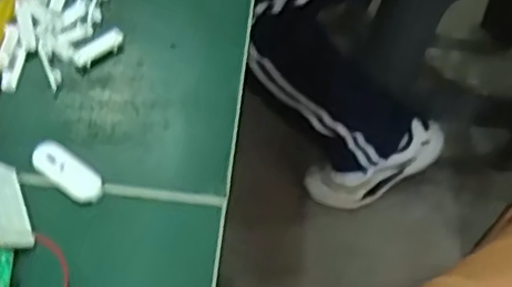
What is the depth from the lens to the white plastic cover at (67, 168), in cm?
41.1
